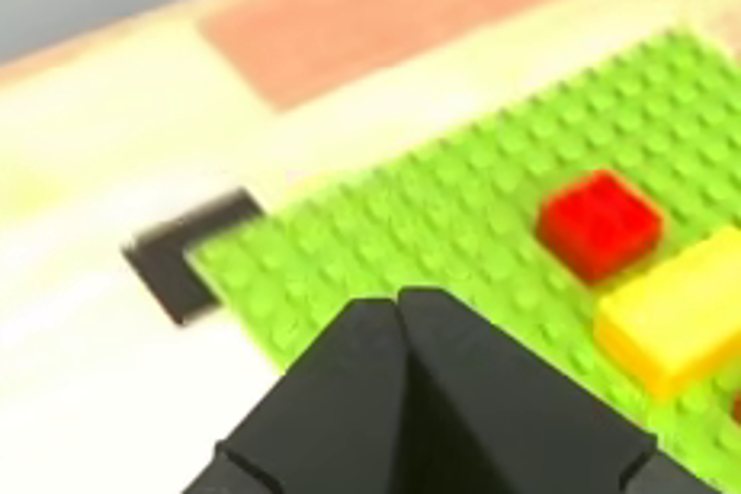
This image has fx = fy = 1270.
1. Would the horizontal pixel coordinate of the centre be larger than that of the red bricks?
no
2. Of the right or left border of the picture, which does the red bricks sit nearer to?
right
3. From which side should air be blown at the yellow brick at (694, 306) to move it away from the photo's middle, right or left?
left
